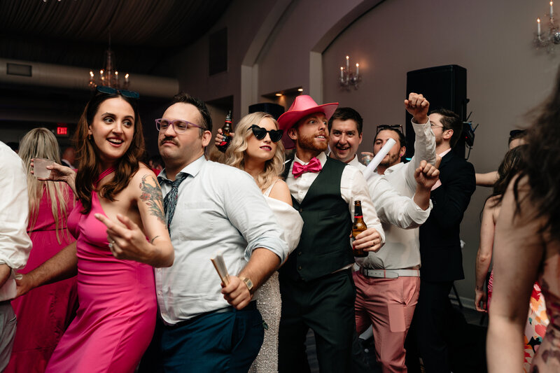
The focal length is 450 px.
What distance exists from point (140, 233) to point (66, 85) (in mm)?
10495

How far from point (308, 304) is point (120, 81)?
1007 centimetres

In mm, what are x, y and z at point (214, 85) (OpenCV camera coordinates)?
(-1483, -2299, 10141)

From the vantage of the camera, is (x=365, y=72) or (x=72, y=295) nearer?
(x=72, y=295)

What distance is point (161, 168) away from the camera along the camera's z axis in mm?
7055

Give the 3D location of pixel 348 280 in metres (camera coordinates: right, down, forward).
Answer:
(0.37, 0.51, 2.40)

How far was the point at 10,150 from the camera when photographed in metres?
1.64

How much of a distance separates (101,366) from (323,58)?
7.05 meters

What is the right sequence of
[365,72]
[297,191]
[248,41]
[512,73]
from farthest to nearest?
1. [248,41]
2. [365,72]
3. [512,73]
4. [297,191]

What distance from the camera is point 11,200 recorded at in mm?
1571

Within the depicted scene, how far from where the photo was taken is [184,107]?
1976 millimetres

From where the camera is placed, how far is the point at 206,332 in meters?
1.63

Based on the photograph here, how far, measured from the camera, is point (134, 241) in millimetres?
1266

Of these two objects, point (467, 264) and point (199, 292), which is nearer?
point (199, 292)

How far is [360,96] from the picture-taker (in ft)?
23.2

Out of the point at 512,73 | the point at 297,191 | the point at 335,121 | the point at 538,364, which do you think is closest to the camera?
the point at 538,364

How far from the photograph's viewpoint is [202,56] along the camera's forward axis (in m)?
10.6

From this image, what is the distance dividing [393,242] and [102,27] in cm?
919

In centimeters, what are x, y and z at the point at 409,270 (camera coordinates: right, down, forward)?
(82, 53, 282)

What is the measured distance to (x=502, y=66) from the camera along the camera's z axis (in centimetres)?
523

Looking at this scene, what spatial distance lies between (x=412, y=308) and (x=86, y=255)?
1967 mm

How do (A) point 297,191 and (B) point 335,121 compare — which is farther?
(B) point 335,121

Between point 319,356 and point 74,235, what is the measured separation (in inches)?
53.1
